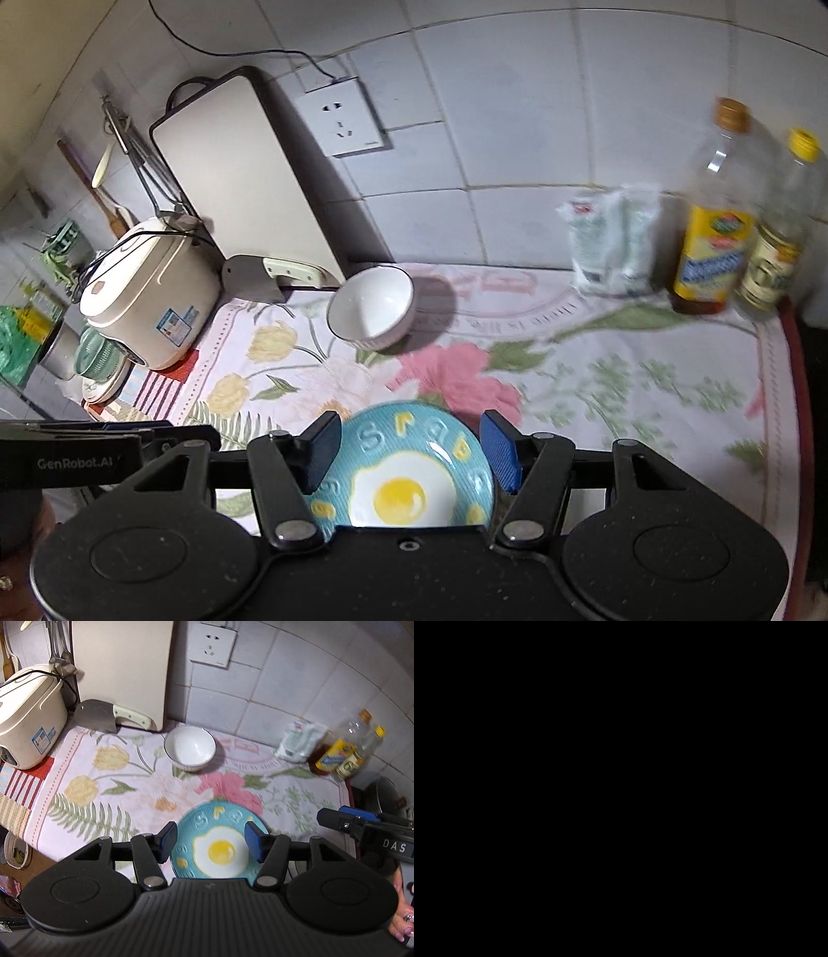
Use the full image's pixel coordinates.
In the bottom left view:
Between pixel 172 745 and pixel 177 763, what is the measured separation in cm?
7.4

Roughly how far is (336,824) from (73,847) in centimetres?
46.1

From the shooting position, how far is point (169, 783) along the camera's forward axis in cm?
44.0

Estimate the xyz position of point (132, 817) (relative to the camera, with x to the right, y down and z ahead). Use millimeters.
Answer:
(-162, 78, 386)

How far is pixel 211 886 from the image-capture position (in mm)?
58

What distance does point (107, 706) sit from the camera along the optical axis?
0.43 meters

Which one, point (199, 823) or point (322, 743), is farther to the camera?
point (322, 743)

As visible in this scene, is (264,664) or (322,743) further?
(322,743)

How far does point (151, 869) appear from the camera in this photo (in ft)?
0.22

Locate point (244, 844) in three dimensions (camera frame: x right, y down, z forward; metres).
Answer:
(0.073, 0.131, 0.378)

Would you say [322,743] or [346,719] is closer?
[346,719]

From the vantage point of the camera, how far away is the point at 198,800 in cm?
43.4

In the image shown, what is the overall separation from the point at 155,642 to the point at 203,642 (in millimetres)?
100

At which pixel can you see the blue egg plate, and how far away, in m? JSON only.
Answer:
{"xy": [220, 845], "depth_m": 0.368}

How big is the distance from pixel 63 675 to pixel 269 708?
21.55 inches

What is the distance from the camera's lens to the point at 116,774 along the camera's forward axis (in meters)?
0.42

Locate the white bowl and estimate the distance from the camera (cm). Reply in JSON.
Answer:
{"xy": [190, 747], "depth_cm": 47.6}

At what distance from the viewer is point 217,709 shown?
0.49m

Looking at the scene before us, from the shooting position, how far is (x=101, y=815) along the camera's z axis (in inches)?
14.63
